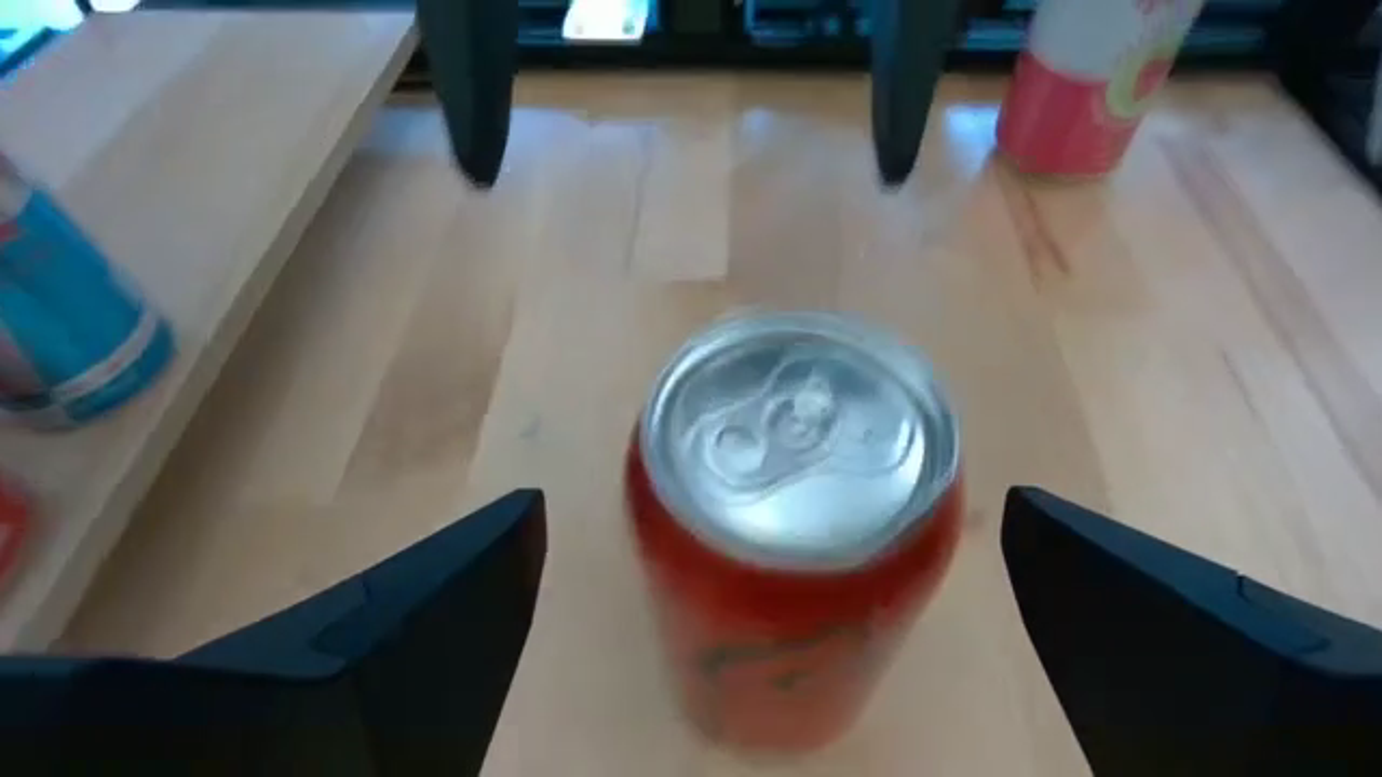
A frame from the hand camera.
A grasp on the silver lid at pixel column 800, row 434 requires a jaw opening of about 5.7 cm.
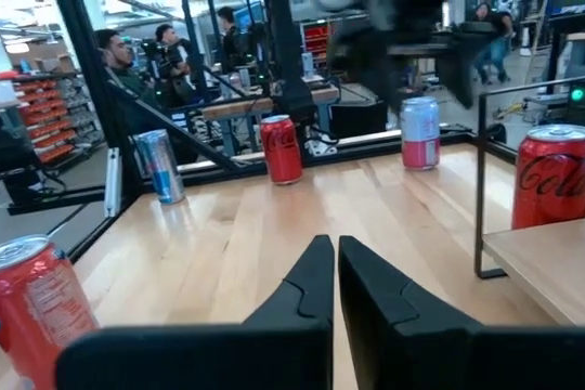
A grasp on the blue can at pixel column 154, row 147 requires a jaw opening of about 5.4 cm.
